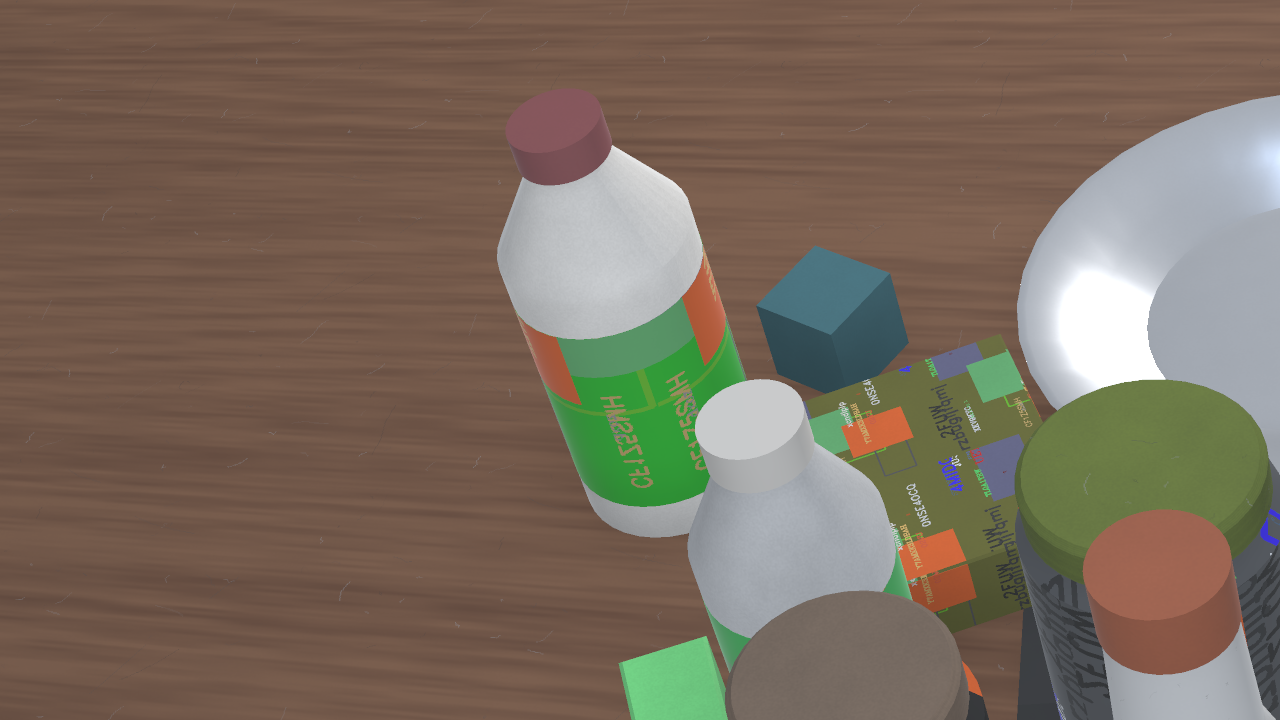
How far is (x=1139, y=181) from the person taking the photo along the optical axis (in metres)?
1.013

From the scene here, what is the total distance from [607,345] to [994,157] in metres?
0.218

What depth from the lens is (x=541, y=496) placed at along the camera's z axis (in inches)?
39.55

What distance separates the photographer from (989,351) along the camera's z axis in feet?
3.128

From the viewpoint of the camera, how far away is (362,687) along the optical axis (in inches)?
37.86

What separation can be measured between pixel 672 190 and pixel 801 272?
0.309 feet

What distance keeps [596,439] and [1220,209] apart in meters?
0.231

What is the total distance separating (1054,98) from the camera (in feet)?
3.564

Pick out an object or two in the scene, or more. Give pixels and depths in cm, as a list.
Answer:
- cube [832, 322]: 98.1 cm

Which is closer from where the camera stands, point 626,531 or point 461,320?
point 626,531

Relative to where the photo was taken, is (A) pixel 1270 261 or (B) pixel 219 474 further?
(B) pixel 219 474

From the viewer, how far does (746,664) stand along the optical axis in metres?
0.743

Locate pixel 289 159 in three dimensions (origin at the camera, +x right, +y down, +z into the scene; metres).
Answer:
(-0.139, -0.080, 1.181)

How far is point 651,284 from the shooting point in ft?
2.976

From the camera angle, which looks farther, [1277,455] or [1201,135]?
[1201,135]

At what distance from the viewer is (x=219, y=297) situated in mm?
1128

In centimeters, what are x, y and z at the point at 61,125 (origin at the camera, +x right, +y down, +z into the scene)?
(-24.2, -9.8, 123.9)

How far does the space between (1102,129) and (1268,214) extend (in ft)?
0.282
